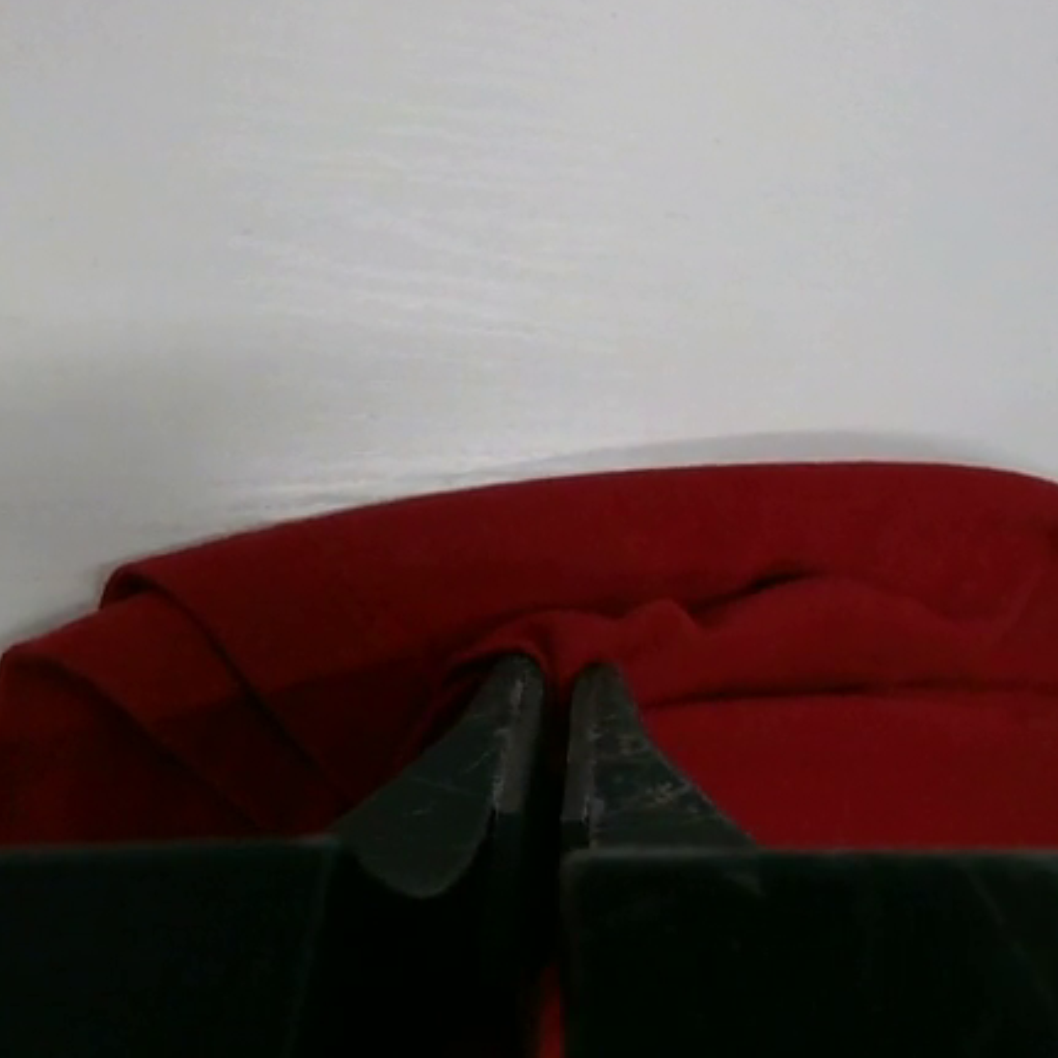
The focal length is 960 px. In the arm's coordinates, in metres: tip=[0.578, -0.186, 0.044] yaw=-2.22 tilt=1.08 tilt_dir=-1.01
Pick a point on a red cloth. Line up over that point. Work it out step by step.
Red cloth: pixel (884, 654)
Where the gripper would land: (514, 671)
Error right in the image ≈ 0.076 m
Error up in the image ≈ 0.002 m
Image right, in the arm's axes = (cos(yaw), sin(yaw)) = (cos(-2.22), sin(-2.22)) = (-0.605, -0.797)
Image up, in the arm's axes = (-sin(yaw), cos(yaw)) = (0.797, -0.605)
Move = error right * image right + error up * image up = 0.076 * (-0.605, -0.797) + 0.002 * (0.797, -0.605) = (-0.044, -0.062) m
Goal = tip + move = (0.578, -0.186) + (-0.044, -0.062) = (0.534, -0.248) m
Length of the move = sqrt((-0.044)^2 + (-0.062)^2) = 0.076 m
Already lined up (within 0.02 m)? 0.076 >= 0.02, so no
